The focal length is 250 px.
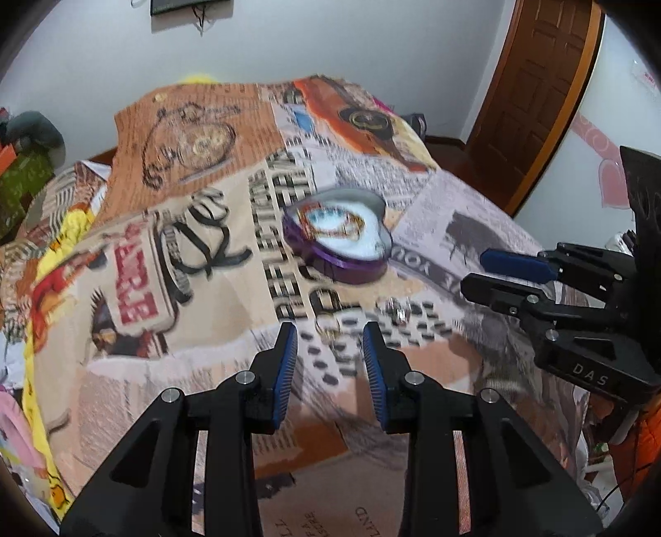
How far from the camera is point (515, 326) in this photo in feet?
0.609

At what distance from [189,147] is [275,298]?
0.443 metres

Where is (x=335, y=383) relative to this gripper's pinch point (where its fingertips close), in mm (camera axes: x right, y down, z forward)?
(3, 40, 21)

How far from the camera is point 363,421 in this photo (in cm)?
13.3

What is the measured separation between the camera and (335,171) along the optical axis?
0.313m

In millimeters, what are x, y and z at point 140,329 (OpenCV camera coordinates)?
(-163, 54, 167)

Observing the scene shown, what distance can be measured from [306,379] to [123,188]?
523 mm

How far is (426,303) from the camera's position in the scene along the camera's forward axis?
0.209 m

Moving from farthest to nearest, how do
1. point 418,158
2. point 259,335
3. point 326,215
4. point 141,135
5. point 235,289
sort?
point 418,158
point 141,135
point 326,215
point 235,289
point 259,335

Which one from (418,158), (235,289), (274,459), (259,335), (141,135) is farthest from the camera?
(418,158)

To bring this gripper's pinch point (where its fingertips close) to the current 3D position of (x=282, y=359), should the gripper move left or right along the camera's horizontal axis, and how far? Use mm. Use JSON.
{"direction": "left", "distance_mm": 18}

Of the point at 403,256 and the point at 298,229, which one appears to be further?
the point at 403,256

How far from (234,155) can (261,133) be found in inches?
2.75

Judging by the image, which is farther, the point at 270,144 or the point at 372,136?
the point at 372,136

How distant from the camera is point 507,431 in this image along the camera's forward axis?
0.047 metres

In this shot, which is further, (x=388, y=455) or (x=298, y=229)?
(x=298, y=229)

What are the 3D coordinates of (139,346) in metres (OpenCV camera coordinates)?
(-0.155, 0.065, 0.155)

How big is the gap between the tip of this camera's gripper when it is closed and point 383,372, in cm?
5.3

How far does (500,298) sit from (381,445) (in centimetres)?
11.0

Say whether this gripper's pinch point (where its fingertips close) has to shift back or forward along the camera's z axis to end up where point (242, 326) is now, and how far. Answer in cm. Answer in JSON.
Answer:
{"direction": "forward", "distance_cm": 4.3}

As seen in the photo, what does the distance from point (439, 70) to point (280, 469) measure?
2.079 m

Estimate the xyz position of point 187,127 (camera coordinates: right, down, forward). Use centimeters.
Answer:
(-31.3, -30.3, 42.9)

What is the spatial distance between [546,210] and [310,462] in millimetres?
1343

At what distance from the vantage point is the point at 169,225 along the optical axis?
232 millimetres

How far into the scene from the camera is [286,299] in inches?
7.43

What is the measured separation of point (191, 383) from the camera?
0.471ft

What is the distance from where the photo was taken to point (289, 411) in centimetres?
13.1
